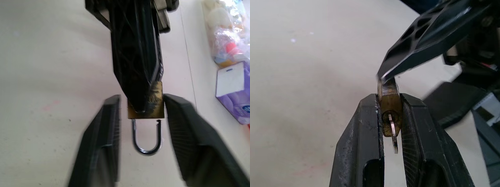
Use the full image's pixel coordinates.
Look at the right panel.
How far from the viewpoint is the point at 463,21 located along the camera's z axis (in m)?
0.097

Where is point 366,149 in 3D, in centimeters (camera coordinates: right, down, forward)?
(-0.3, 1.7, 6.2)

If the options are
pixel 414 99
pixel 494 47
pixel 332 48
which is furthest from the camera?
pixel 332 48

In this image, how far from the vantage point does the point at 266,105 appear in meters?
0.150

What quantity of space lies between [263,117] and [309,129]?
34 millimetres

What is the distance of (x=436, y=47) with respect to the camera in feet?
0.289

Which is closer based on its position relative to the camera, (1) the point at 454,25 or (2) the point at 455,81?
(1) the point at 454,25

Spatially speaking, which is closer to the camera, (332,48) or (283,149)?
(283,149)

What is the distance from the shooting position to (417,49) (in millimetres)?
87

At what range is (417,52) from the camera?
0.087 m

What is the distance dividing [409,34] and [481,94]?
0.066 metres

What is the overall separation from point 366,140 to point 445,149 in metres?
0.025

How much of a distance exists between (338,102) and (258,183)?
0.310ft

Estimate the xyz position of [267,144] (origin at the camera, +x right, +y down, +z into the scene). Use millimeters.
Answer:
(-72, 34, 131)

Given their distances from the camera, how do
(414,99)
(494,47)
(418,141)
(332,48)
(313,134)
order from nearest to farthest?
(418,141) < (414,99) < (494,47) < (313,134) < (332,48)

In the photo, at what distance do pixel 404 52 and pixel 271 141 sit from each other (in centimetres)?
10.8

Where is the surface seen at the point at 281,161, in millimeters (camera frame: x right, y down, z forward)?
(-61, 45, 128)

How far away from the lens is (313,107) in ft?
0.564

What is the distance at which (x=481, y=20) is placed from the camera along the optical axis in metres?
0.108

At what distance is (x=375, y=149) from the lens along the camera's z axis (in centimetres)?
6.2

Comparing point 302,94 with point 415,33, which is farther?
point 302,94

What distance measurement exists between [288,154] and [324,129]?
3.5 cm

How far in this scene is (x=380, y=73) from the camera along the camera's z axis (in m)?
0.097
